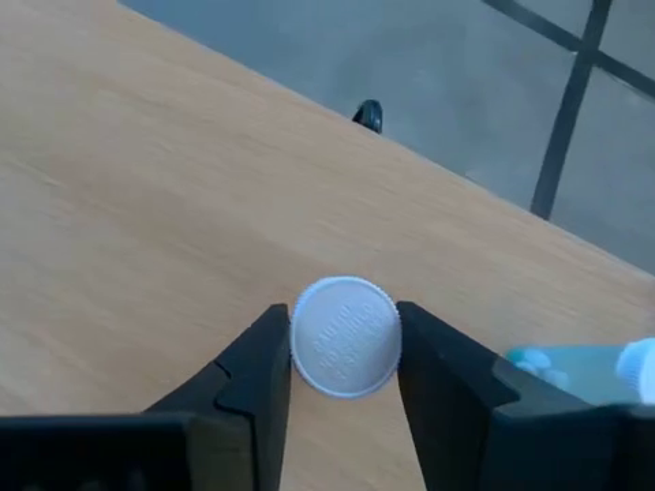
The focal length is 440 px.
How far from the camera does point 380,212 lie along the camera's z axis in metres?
0.179

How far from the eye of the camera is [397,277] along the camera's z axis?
0.576 feet

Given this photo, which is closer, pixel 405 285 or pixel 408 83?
pixel 405 285

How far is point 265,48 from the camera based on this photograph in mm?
1270

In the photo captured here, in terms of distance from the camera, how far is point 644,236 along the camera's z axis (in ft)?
4.895

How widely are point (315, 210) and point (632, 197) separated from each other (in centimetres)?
169.1

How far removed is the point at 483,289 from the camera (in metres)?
0.184

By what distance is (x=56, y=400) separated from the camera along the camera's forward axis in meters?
0.137

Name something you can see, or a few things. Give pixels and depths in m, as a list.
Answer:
- teal bottle (622,371): 0.125 m

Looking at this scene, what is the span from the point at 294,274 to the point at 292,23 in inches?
52.49

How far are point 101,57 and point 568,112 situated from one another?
1670 mm

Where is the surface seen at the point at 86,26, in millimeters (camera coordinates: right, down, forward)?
(-92, -84, 163)

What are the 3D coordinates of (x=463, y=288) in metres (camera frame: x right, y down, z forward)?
(0.055, 0.017, 0.182)

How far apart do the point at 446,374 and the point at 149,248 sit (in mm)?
117

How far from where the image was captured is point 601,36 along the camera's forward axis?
164.9 centimetres

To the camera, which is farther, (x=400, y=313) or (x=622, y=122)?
(x=622, y=122)

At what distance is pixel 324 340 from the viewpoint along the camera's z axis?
93 millimetres

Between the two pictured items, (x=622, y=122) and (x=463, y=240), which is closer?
(x=463, y=240)
